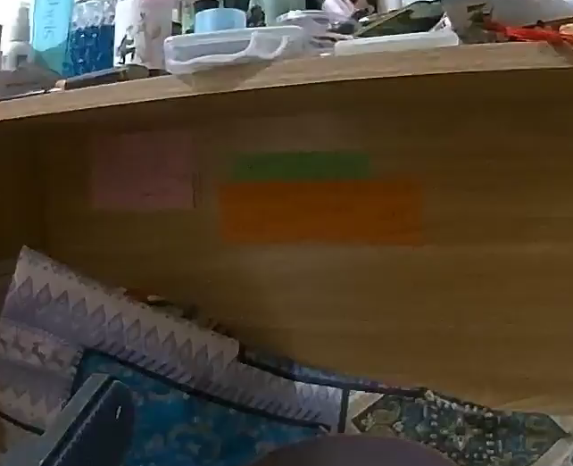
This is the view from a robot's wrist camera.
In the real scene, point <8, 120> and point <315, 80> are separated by 11 inches, point to point.
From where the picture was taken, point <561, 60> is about 10 inches away.
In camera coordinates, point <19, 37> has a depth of 18 inches.
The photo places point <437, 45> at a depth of 11 inches.
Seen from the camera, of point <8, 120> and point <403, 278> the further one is point <403, 278>.
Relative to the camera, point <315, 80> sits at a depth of 12 inches.
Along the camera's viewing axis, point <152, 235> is 24 inches out.
